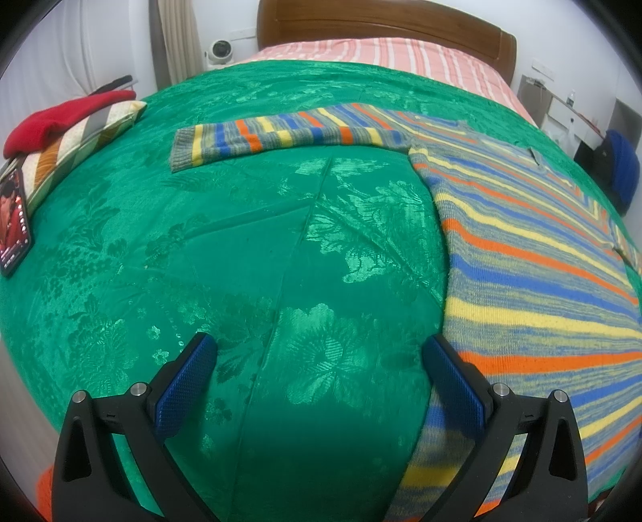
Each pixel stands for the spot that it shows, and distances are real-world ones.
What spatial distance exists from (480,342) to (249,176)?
0.602 feet

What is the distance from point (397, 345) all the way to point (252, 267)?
0.08m

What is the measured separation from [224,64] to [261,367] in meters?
2.09

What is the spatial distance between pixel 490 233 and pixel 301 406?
0.15 m

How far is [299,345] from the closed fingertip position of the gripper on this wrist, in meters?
0.03

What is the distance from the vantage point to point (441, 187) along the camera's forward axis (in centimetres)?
15.7

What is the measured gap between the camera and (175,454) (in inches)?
2.80

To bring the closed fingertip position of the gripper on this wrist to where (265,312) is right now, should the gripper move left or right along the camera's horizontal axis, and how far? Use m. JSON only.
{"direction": "left", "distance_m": 0.022}

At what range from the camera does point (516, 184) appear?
0.638 ft

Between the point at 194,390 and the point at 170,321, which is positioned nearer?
the point at 194,390

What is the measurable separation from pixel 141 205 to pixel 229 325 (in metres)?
0.14

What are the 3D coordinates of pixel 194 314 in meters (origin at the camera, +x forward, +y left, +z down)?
(0.111, 0.059, 0.022)

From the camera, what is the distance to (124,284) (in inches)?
4.69

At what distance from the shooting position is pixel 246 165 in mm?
186

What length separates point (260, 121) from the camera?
230 millimetres

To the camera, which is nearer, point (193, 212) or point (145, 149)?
point (193, 212)

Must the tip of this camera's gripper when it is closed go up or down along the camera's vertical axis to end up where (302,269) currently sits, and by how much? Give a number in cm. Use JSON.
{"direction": "up", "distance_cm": 3.4}

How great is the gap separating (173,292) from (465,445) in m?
0.16

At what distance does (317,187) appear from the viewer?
0.540 ft

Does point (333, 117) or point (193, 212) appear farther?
point (333, 117)

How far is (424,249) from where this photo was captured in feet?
0.43

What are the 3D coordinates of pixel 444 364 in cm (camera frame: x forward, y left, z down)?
(8.2, -5.0, 3.7)

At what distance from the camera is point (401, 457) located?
0.07 meters

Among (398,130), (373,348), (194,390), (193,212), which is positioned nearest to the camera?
(194,390)

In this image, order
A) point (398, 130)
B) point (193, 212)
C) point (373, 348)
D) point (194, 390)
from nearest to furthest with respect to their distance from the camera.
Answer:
point (194, 390) → point (373, 348) → point (193, 212) → point (398, 130)

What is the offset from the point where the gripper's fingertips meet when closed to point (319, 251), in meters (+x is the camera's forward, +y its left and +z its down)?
(0.001, -0.003, -0.044)

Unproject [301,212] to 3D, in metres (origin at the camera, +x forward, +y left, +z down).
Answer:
(0.149, 0.008, -0.034)
